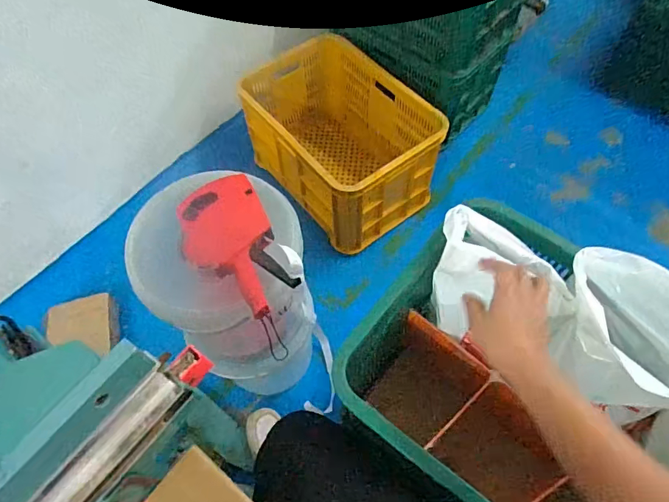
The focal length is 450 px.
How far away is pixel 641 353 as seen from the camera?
0.60m

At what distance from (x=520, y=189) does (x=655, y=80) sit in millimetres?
588

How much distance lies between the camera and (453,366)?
2.607 feet

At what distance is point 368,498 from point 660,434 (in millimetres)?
393

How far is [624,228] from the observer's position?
1327mm

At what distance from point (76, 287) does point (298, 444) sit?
954 mm

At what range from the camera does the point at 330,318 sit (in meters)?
1.19

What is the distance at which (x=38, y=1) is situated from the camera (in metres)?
0.99

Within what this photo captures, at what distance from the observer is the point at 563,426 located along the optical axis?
377 millimetres

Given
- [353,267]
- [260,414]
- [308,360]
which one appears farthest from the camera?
[353,267]

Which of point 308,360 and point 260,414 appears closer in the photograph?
point 260,414

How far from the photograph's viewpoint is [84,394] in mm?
348

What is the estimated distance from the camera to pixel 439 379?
0.80m

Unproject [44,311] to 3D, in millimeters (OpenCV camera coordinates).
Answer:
(-767, 159, 1209)

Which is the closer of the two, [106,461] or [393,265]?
[106,461]

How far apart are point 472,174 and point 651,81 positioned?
67.0 centimetres

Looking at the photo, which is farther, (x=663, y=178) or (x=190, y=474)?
(x=663, y=178)

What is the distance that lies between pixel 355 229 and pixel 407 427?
1.747 ft

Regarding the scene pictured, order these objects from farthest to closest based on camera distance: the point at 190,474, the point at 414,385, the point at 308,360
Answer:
the point at 308,360, the point at 414,385, the point at 190,474

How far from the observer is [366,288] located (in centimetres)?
125.3

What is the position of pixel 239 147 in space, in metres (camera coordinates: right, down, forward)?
(-0.292, -0.320, 1.397)

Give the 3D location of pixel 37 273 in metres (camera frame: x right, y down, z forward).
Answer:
(-0.771, 0.058, 1.185)

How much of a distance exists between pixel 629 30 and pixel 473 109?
1.896 ft
